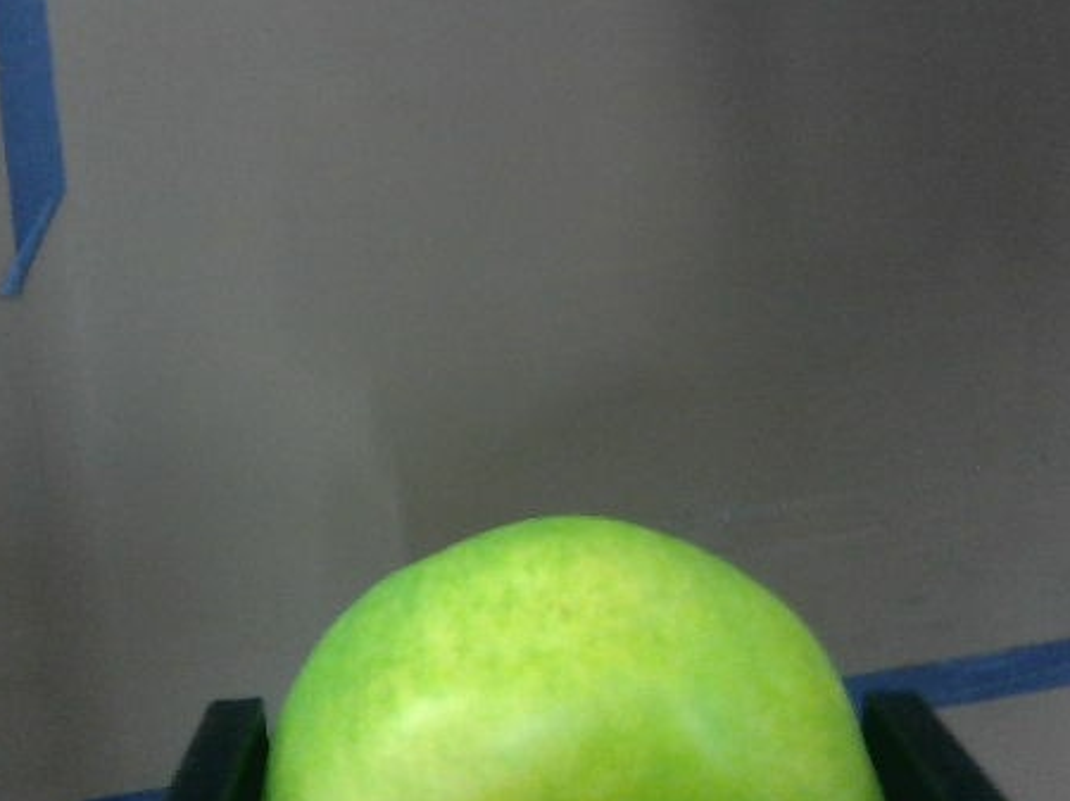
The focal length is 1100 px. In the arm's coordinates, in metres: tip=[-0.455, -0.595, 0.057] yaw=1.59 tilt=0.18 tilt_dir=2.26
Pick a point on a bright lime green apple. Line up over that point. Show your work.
Bright lime green apple: pixel (569, 711)
Spot straight below the gripper: (557, 732)
Error right in the image ≈ -0.001 m
Error up in the image ≈ 0.008 m
Image right, in the arm's axes = (cos(yaw), sin(yaw)) = (cos(1.59), sin(1.59)) = (-0.019, 1.000)
Image up, in the arm's axes = (-sin(yaw), cos(yaw)) = (-1.000, -0.019)
Move = error right * image right + error up * image up = -0.001 * (-0.019, 1.000) + 0.008 * (-1.000, -0.019) = (-0.008, -0.001) m
New position = tip + move = (-0.455, -0.595) + (-0.008, -0.001) = (-0.463, -0.596) m
Distance to move = sqrt((-0.008)^2 + (-0.001)^2) = 0.008 m
Already lined up (within 0.02 m)? 0.008 < 0.02, so yes
